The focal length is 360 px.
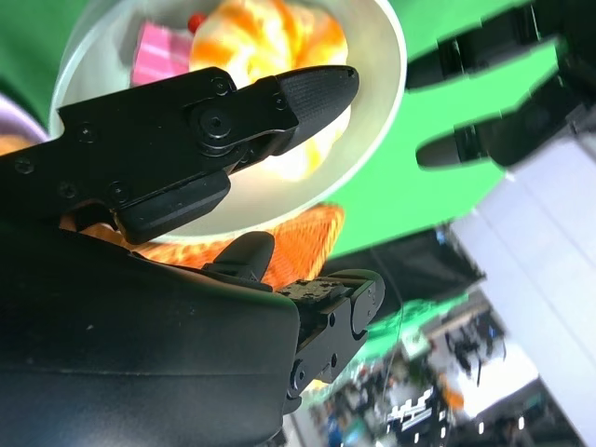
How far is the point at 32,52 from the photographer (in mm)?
214

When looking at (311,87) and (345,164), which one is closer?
(311,87)

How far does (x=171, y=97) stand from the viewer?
78mm

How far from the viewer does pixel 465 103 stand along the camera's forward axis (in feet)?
1.631

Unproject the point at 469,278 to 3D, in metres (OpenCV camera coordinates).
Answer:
(0.658, 0.222, 1.418)

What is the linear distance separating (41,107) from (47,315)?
0.259 meters

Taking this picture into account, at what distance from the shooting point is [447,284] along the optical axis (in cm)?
138.9

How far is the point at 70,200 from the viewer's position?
64 mm

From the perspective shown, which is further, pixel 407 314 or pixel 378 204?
pixel 407 314

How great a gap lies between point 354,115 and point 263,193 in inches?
4.04

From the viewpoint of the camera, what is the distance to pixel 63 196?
0.208ft

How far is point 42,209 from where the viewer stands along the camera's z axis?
2.41 inches

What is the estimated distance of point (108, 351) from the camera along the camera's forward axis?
50 mm

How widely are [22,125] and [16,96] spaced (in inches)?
0.72

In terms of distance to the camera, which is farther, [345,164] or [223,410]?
[345,164]

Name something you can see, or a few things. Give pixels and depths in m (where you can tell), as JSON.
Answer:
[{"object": "cake", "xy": [278, 36]}, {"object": "bowl", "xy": [372, 56], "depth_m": 0.247}]

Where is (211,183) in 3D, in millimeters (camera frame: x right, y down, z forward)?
(-20, -9, 81)
